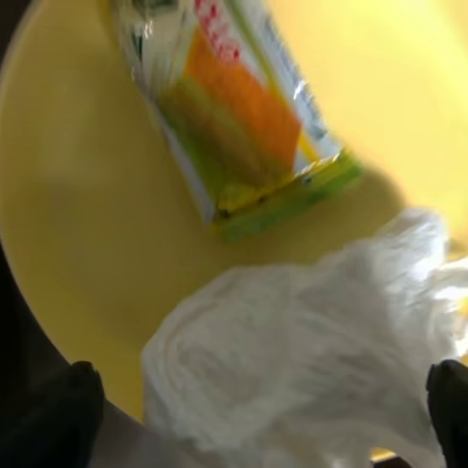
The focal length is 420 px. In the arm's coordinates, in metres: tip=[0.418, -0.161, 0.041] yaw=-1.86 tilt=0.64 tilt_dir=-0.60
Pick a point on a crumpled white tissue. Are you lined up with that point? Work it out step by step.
Crumpled white tissue: at (299, 358)
Going straight down, the gripper lands at: (259, 384)
Gap right in the image ~ 0.009 m
Gap up in the image ~ 0.006 m
Image right, in the arm's axes = (cos(yaw), sin(yaw)) = (cos(-1.86), sin(-1.86)) = (-0.285, -0.958)
Image up, in the arm's axes = (-sin(yaw), cos(yaw)) = (0.958, -0.285)
Move = gap right * image right + gap up * image up = 0.009 * (-0.285, -0.958) + 0.006 * (0.958, -0.285) = (0.003, -0.010) m
Target = tip + move = (0.418, -0.161) + (0.003, -0.010) = (0.421, -0.171) m
Length of the move = sqrt(0.003**2 + (-0.010)**2) = 0.010 m
Lined up (within 0.02 m)? 0.010 < 0.02, so yes
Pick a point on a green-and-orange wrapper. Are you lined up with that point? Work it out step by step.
Green-and-orange wrapper: at (235, 109)
Going straight down, the gripper lands at: (259, 384)
Gap right in the image ~ -0.003 m
Gap up in the image ~ 0.075 m
Image right, in the arm's axes = (cos(yaw), sin(yaw)) = (cos(-1.86), sin(-1.86)) = (-0.285, -0.958)
Image up, in the arm's axes = (-sin(yaw), cos(yaw)) = (0.958, -0.285)
Move = gap right * image right + gap up * image up = -0.003 * (-0.285, -0.958) + 0.075 * (0.958, -0.285) = (0.073, -0.019) m
Target = tip + move = (0.418, -0.161) + (0.073, -0.019) = (0.491, -0.180) m
Length of the move = sqrt(0.073**2 + (-0.019)**2) = 0.075 m
Lined up (within 0.02 m)? 0.075 >= 0.02, so no
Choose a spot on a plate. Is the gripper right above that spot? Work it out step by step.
Plate: at (92, 247)
Going straight down, the gripper lands at: (259, 384)
Gap right in the image ~ -0.044 m
Gap up in the image ~ 0.034 m
Image right, in the arm's axes = (cos(yaw), sin(yaw)) = (cos(-1.86), sin(-1.86)) = (-0.285, -0.958)
Image up, in the arm's axes = (-sin(yaw), cos(yaw)) = (0.958, -0.285)
Move = gap right * image right + gap up * image up = -0.044 * (-0.285, -0.958) + 0.034 * (0.958, -0.285) = (0.045, 0.032) m
Target = tip + move = (0.418, -0.161) + (0.045, 0.032) = (0.463, -0.129) m
Length of the move = sqrt(0.045**2 + 0.032**2) = 0.055 m
Lined up (within 0.02 m)? 0.055 >= 0.02, so no
